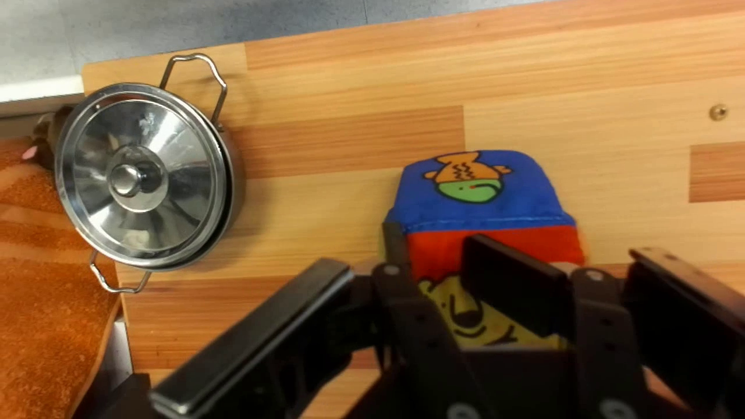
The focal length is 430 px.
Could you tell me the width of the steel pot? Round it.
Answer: 11 cm
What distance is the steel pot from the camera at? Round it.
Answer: 24 cm
